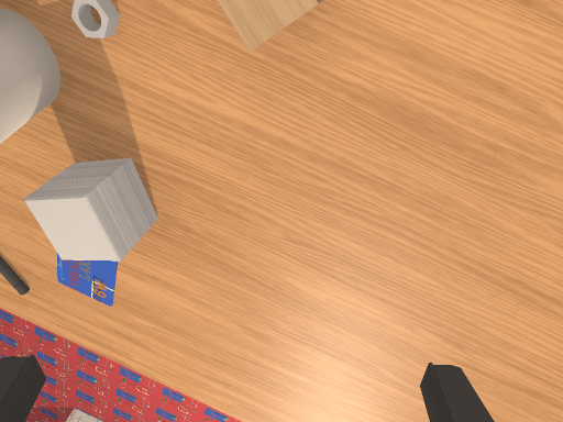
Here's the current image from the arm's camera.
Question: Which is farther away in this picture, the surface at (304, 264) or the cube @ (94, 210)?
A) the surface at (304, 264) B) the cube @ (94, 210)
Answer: A

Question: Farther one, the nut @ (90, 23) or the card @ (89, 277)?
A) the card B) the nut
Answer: A

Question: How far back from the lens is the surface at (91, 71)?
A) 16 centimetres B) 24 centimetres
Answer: B

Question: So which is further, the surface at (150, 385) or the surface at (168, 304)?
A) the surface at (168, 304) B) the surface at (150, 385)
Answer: B

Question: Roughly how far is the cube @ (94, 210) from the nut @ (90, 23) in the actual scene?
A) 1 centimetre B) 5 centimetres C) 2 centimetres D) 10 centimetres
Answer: D

